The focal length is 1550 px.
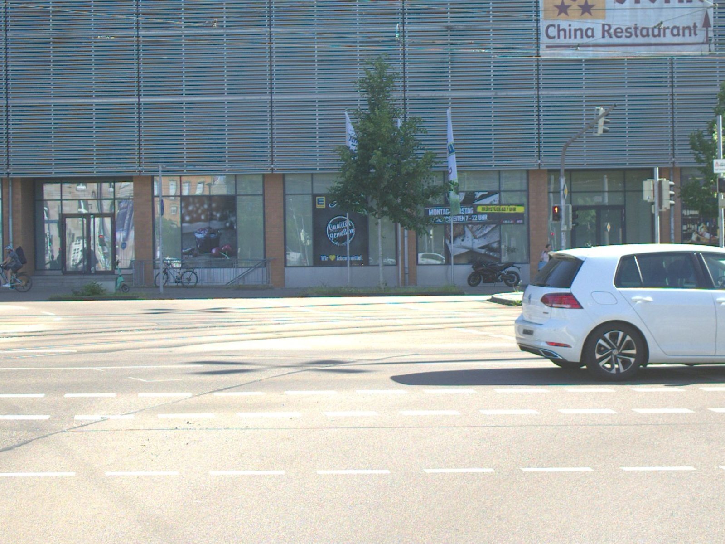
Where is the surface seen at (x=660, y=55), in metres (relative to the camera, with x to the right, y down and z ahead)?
(11.92, -8.56, 62.08)

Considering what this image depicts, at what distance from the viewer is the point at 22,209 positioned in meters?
63.4

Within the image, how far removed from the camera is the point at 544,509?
9.12 meters

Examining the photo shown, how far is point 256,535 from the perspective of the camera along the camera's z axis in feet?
26.9

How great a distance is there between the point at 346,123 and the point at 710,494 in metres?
53.4

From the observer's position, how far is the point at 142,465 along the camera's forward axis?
10587 millimetres

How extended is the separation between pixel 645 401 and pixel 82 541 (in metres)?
7.70

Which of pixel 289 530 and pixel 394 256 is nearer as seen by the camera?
pixel 289 530

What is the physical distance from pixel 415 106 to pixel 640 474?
172 feet

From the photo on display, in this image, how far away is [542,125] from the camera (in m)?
62.2

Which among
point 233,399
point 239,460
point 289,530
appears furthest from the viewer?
point 233,399

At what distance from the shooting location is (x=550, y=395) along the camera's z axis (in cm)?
1506

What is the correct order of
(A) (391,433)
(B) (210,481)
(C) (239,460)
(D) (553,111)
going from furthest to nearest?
1. (D) (553,111)
2. (A) (391,433)
3. (C) (239,460)
4. (B) (210,481)

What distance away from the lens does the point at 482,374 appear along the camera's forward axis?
56.1 feet

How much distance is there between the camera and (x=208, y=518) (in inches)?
336

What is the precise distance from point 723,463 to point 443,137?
51.9m

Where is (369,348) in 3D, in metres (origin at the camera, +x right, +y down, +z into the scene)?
(0.09, 1.03, 21.05)

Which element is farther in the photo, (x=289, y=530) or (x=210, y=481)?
(x=210, y=481)

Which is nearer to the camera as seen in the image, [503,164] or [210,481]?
[210,481]

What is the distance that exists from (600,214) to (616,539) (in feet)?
189

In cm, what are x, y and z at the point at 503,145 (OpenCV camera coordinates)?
(564, -503, 6230)

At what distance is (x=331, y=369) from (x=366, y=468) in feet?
23.7

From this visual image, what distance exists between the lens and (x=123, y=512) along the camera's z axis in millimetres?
8675
